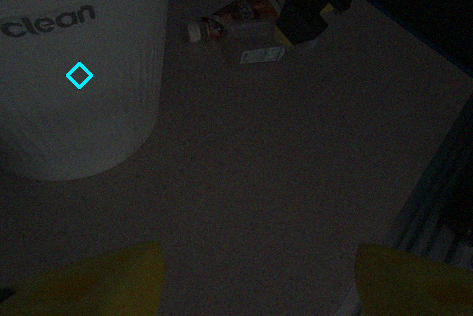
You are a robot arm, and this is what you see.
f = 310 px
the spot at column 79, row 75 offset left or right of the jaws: 13.3cm left
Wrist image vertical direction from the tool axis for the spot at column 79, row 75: up
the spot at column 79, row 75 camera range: 22.6cm
